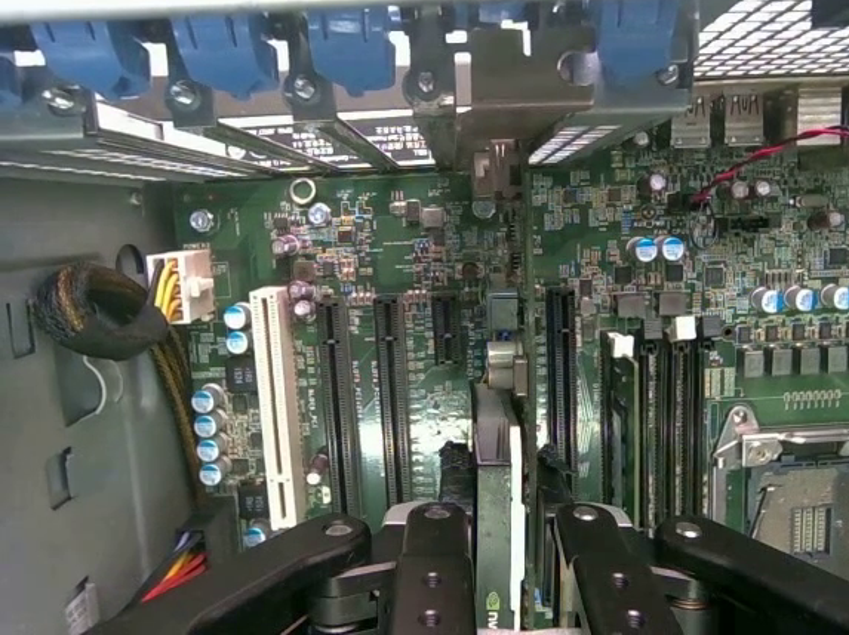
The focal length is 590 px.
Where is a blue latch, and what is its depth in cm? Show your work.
Location: (224, 49)
Edges: (182, 62), (275, 49)
Apparent size = √((275 − 182)² + (62 − 49)²) = 94 px
Physical size ≈ 1.3 cm
Distance = focal length × physical size ÷ apparent size = 590 × 1.3 ÷ 94 = 8.2 cm
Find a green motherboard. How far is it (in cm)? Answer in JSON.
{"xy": [431, 242], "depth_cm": 20.9}
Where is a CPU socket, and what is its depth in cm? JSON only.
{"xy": [808, 493], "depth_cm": 22.1}
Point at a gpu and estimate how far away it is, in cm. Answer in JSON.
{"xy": [497, 443], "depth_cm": 13.4}
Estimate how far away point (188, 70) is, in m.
0.085
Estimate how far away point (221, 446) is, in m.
0.211
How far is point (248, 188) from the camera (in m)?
0.206
